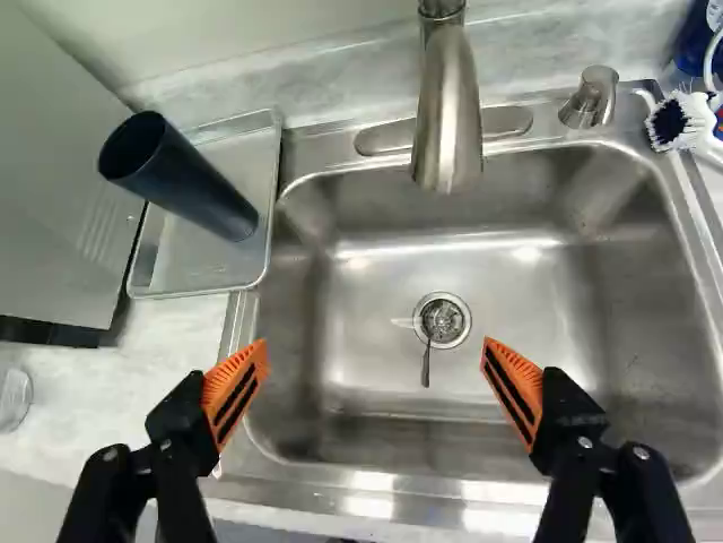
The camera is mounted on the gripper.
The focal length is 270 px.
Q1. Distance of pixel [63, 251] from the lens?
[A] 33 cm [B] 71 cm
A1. [A]

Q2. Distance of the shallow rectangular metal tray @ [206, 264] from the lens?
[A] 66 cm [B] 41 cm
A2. [B]

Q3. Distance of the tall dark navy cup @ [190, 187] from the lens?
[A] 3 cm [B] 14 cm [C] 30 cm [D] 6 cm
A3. [C]

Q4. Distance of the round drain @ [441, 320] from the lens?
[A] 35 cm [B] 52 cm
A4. [B]

